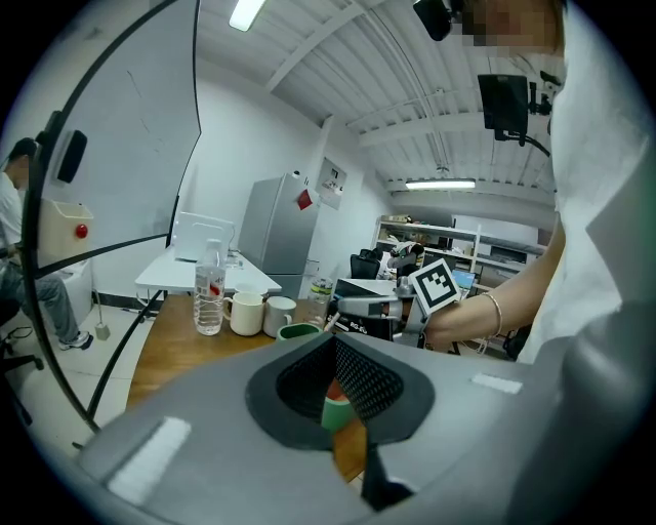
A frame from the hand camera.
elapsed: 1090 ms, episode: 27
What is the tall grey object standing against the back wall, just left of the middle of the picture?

It is a refrigerator with a red diamond-shaped decoration on it.

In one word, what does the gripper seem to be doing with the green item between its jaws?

Grasping

What's the depth to pixel (194, 223) (meters)? A rough figure will do. Just the number.

0.65

Q: distance between the point located at (295, 330) and pixel (190, 311) (meters)? A rough figure will do. Just the number.

0.35

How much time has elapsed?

1090 ms

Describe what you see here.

A wide-angle view of a workshop-like room shows a gripper over a wooden table with a bottle and cups, a person's arm at the right, and someone seated at the far left.

In this picture, how far from the camera is the point located at (295, 330) (meters)? A rough figure will do. Just the number.

0.30

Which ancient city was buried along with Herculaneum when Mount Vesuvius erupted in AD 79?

Pompeii was buried in that eruption.

